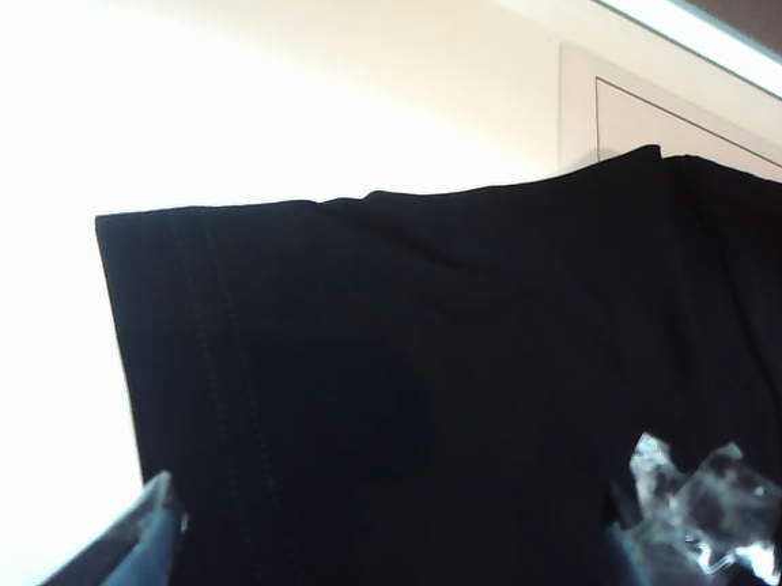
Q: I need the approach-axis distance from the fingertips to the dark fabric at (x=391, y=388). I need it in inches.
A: Counting only the direction the gripper points, the dark fabric at (x=391, y=388) is ahead of the jaw tips by 1.6 inches.
